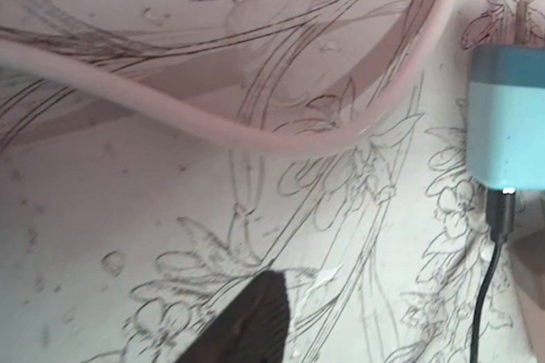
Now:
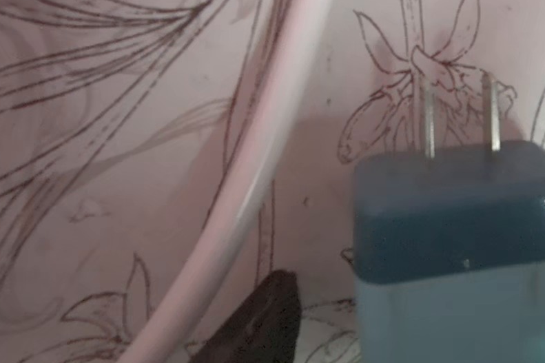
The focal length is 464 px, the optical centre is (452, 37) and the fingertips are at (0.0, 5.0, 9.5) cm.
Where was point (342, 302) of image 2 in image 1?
[453, 129]
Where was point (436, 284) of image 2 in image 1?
[528, 93]
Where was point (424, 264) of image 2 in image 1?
[524, 82]
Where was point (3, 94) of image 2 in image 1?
out of view
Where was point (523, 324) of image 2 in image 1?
out of view
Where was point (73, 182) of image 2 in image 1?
[325, 29]
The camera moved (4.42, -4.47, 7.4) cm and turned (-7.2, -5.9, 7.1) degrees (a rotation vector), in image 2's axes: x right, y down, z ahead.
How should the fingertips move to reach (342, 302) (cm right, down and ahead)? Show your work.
Same point in image 1: (453, 129)
Lens distortion: small
With the camera's turn undone = (453, 129) rotated by (7.2, 5.9, -7.1) degrees = (508, 66)
Disparity in y = 66 - 302 = -236 px
Pixels from centre = 66 - 37 = 29 px
Depth = (focal length × move down - pixels from centre × move ahead) / disparity = (464 × (-4.47) - 29 × 7.4) / (-236) = (-2074.08 - 214.6) / (-236) = -2288.68 / (-236) = 9.7 cm
Right of the camera ≈ -2.3 cm
Down from the camera ≈ 5.2 cm
Offset = (right, down, depth) - fingertips = (-2.3, 5.2, 9.7) - (0.0, 5.0, 9.5) = (-2.3, 0.2, 0.2) cm
Would closing now pinch that exact spot? maybe
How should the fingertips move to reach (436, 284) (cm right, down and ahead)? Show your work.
Same point in image 1: (528, 93)
Lens distortion: small
With the camera's turn undone = (528, 93) rotated by (7.2, 5.9, -7.1) degrees = (580, 22)
Disparity in y = 22 - 284 = -262 px
Pixels from centre = 22 - 37 = -15 px
Depth = (focal length × move down - pixels from centre × move ahead) / disparity = (464 × (-4.47) - (-15) × 7.4) / (-262) = (-2074.08 - (-111)) / (-262) = -1963.08 / (-262) = 7.5 cm
Right of the camera ≈ -0.3 cm
Down from the camera ≈ 3.7 cm
Offset = (right, down, depth) - fingertips = (-0.3, 3.7, 7.5) - (0.0, 5.0, 9.5) = (-0.3, -1.3, -2.0) cm
Would closing now pinch that exact spot? no
